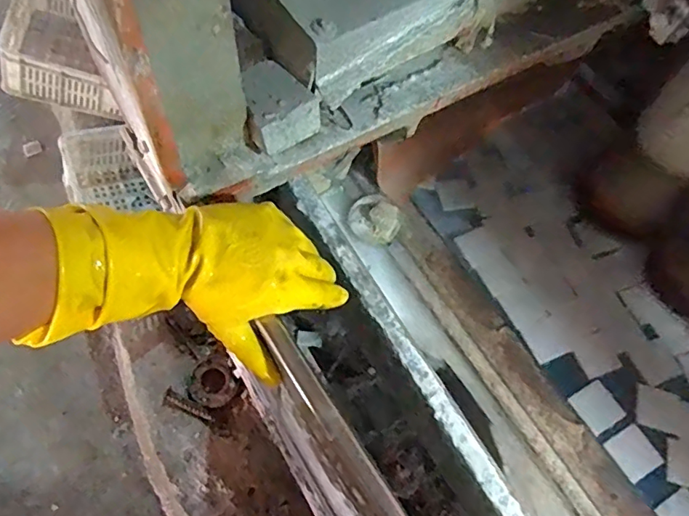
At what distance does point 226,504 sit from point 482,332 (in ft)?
2.16

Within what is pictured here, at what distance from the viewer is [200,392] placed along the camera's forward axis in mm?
1082

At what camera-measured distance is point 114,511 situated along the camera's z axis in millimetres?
1067

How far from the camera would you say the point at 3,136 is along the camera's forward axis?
45.75 inches

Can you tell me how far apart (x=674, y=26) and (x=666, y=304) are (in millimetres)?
325

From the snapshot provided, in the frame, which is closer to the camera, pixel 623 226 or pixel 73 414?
pixel 623 226

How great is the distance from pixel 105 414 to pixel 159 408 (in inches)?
6.03

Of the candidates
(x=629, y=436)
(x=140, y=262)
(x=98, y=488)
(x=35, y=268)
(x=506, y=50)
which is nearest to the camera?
(x=35, y=268)

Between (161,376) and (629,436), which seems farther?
(161,376)

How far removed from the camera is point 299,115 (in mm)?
458

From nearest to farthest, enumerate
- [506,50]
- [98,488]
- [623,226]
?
[506,50], [623,226], [98,488]

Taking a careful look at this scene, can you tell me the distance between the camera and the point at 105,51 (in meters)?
0.40

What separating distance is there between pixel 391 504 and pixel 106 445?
3.076 ft

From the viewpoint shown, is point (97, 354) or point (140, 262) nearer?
point (140, 262)

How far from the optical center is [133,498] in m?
1.08

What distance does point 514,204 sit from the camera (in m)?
0.73

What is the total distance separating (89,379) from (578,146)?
102.7cm

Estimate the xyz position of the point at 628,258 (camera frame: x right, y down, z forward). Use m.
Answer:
(0.359, 0.000, 0.714)

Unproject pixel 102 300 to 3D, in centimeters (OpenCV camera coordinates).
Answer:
(-16.2, 2.8, 35.0)

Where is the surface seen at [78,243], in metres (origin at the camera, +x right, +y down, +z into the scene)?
(-0.164, -0.009, 0.323)

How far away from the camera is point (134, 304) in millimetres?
373

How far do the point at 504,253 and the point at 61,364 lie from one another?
936 millimetres

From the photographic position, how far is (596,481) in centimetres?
60.5
